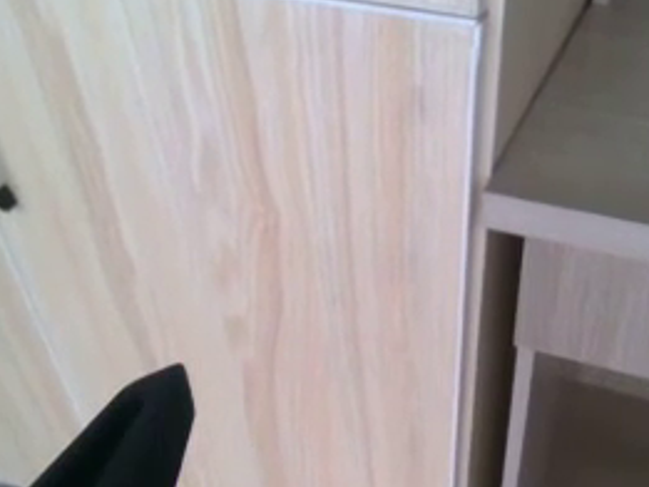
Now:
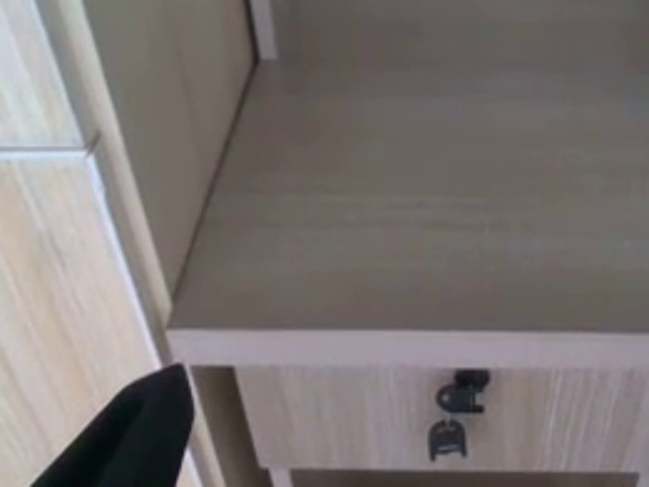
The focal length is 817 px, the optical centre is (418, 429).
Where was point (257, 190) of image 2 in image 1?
[575, 104]
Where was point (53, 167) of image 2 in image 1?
[446, 31]
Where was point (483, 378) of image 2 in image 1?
out of view
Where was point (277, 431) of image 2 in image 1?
[540, 310]
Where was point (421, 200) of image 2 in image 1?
out of view
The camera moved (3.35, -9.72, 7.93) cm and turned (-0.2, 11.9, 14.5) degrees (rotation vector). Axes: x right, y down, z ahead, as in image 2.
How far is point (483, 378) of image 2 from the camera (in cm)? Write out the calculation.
Match in image 1: out of view, so can't triangulate
Depth by eye ≈ 49.5 cm
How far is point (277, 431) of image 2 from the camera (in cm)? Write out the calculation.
Match in image 1: (540, 310)
Lens distortion: small
With the camera's turn undone = (540, 310) rotated by (0.2, -11.9, -14.5) degrees = (337, 302)
Disparity in y = 302 - 431 = -129 px
Pixels from centre = 302 - 429 = -127 px
Depth = (focal length × move down - pixels from centre × move ahead) / disparity = (817 × (-9.72) - (-127) × 7.93) / (-129) = (-7941.24 - (-1007.11)) / (-129) = -6934.13 / (-129) = 53.8 cm
